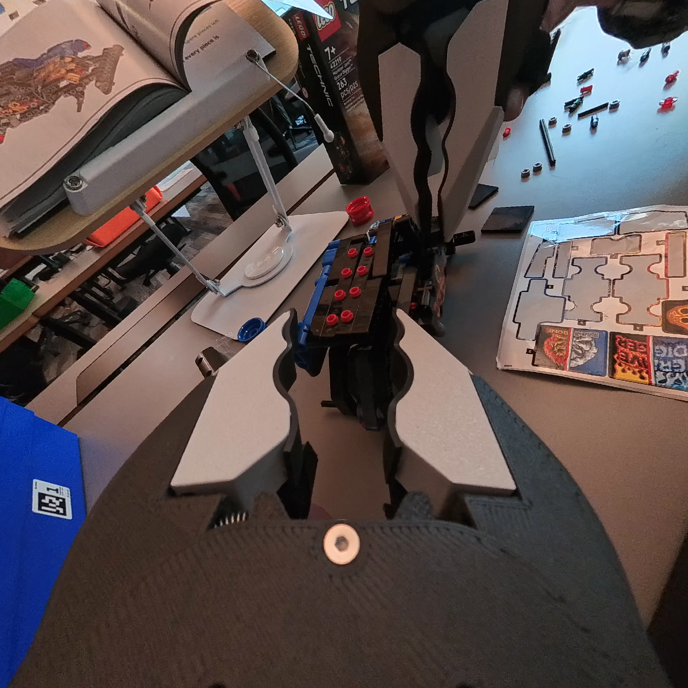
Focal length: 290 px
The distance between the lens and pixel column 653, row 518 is 115 mm.
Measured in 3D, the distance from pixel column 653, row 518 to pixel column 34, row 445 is 452 mm.
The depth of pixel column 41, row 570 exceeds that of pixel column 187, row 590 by 145 mm.
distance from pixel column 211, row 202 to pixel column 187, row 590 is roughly 4647 mm
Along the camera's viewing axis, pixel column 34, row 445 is 277 mm out.
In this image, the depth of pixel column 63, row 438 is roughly 324 mm.
